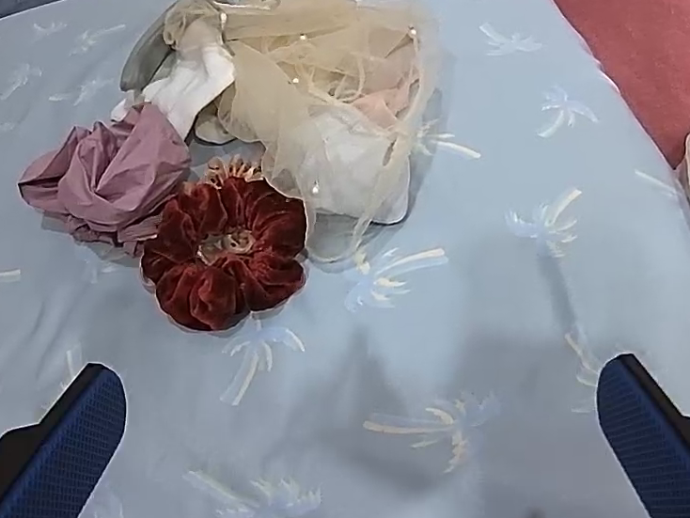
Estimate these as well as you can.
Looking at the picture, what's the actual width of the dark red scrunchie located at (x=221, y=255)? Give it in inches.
Roughly 3.4 in.
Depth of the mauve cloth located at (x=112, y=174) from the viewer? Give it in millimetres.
The camera is 280 mm from the mauve cloth located at (x=112, y=174).
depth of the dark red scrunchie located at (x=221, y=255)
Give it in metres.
About 0.287 m from the camera.
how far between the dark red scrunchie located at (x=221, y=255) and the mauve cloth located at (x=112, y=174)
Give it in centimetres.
Roughly 7.1 cm in a straight line.
